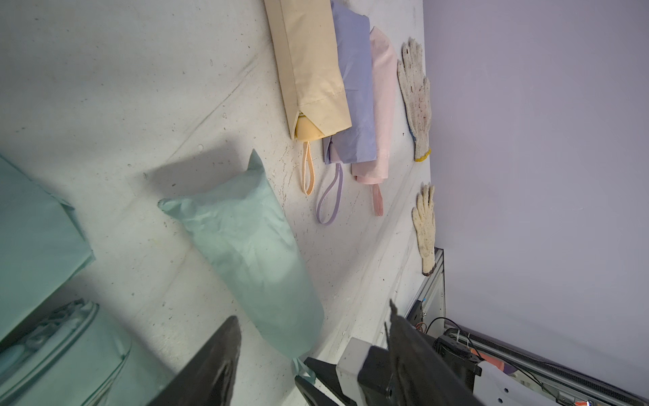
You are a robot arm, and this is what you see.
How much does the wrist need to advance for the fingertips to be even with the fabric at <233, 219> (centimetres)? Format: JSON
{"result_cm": 7.6}
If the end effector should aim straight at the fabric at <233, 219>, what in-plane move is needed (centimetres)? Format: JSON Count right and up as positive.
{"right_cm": -6.1, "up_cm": 0.4}
